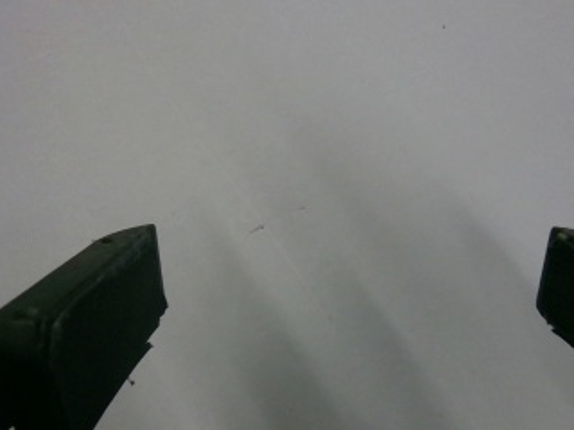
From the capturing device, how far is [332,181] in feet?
0.502

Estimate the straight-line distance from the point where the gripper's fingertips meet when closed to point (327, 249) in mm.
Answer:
32

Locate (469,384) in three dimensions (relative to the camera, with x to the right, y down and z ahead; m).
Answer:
(0.061, 0.057, 0.125)

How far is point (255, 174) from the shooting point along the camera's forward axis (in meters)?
0.154

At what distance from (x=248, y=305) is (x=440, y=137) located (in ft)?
0.344

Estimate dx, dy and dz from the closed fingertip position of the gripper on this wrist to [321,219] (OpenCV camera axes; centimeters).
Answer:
(-0.4, -0.5, 3.6)

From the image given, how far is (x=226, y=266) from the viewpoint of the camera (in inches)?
5.53

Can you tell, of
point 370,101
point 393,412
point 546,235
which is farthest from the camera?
point 370,101

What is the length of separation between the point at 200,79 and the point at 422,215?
11.0 centimetres

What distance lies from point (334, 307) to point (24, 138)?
0.136 meters

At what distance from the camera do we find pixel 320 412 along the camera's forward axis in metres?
0.122

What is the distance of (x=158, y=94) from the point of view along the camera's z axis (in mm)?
168

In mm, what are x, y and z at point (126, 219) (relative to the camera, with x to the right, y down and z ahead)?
(-58, 2, 147)

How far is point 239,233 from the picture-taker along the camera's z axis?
145 mm

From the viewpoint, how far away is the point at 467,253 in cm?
14.2

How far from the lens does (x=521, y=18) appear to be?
0.620ft

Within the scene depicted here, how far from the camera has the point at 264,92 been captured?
0.169 metres

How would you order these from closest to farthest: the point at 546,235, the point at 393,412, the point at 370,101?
the point at 393,412 < the point at 546,235 < the point at 370,101

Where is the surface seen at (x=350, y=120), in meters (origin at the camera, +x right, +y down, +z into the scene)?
(0.027, -0.040, 0.164)

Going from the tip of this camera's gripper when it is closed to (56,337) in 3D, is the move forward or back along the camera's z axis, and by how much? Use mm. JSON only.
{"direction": "back", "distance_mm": 54}

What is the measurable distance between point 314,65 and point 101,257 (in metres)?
0.136

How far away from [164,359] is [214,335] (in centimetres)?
1.7

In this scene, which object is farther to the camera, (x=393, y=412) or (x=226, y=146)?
(x=226, y=146)

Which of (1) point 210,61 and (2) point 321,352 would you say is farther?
(1) point 210,61

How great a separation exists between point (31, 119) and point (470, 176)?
17.9 centimetres

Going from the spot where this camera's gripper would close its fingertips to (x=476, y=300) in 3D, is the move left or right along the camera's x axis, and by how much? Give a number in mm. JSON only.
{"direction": "right", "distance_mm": 51}
